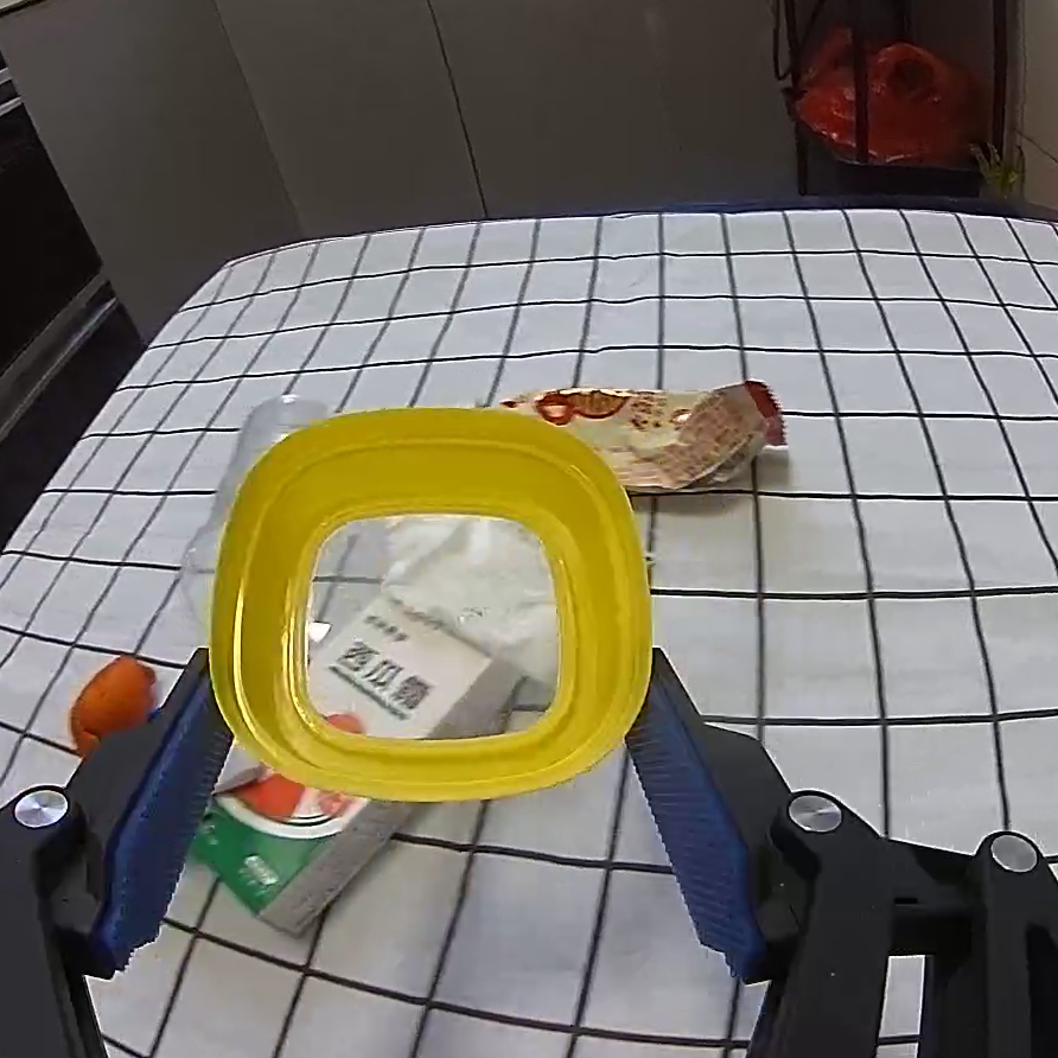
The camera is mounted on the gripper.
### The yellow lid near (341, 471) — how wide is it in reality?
Something like 7.2 cm.

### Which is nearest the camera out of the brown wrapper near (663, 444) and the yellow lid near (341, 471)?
Going with the yellow lid.

